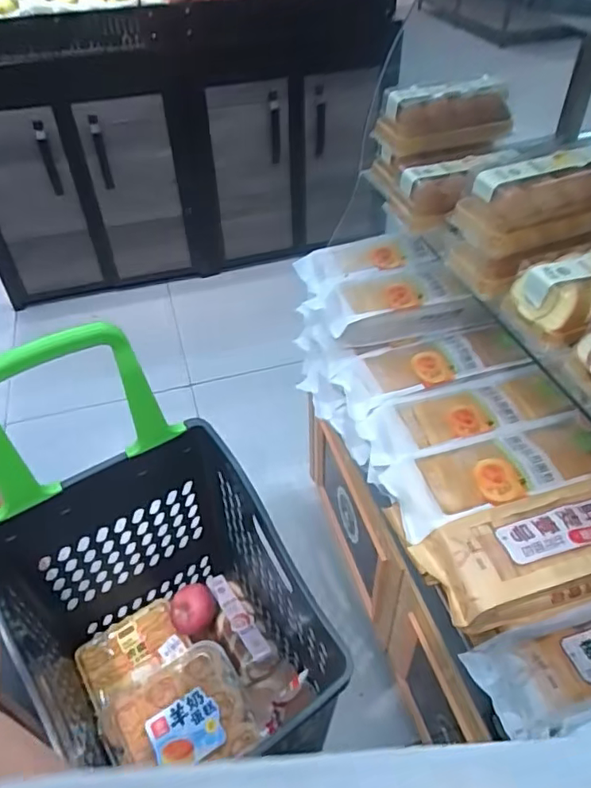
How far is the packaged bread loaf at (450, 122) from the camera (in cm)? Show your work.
Edge pixels: (373, 131), (509, 108)
Physical size ≈ 24.8 cm
Apparent size = sqrt((509 - 373)^2 + (131 - 108)^2) = 138 px
Focal length ≈ 570 px
Depth = focal length * physical size / apparent size = 570 * 24.8 / 138 = 102.4 cm
